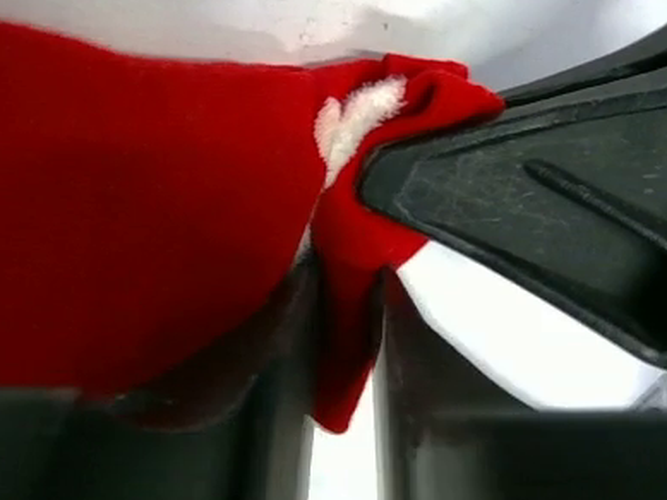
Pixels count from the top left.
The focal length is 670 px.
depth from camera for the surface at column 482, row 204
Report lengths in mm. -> 141 millimetres.
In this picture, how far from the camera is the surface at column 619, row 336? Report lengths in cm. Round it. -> 15 centimetres.
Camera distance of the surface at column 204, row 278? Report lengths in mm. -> 129 millimetres.
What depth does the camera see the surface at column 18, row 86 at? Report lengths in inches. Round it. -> 4 inches.
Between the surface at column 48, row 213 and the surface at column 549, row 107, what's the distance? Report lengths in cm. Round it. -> 9 centimetres.
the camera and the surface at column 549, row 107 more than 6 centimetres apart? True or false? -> True.
